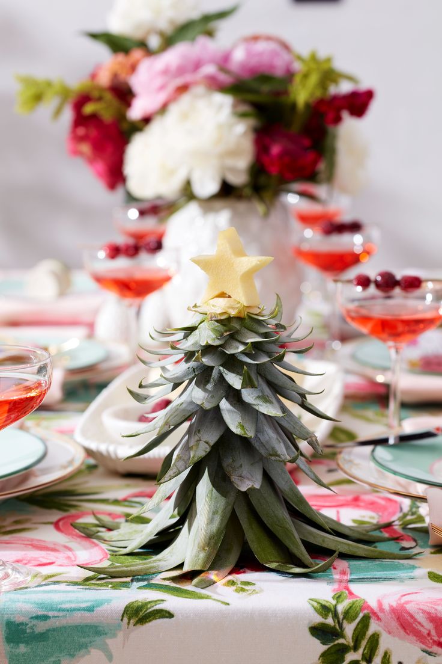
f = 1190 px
- From this photo, how wide is the stemmed glassware at [334, 254]?
a: 6.5 cm
b: 10.3 cm
c: 4.1 cm
d: 2.6 cm
- b
- Is the white ceramic vase more than 15 cm wide, edge to edge?
a: Yes
b: No
- a
- which is nearer, the white ceramic vase or the white bowl
a: the white ceramic vase
b: the white bowl
- b
- Check the length of the stemmed glassware at [334, 254].
a: 8.1 cm
b: 16.9 cm
- b
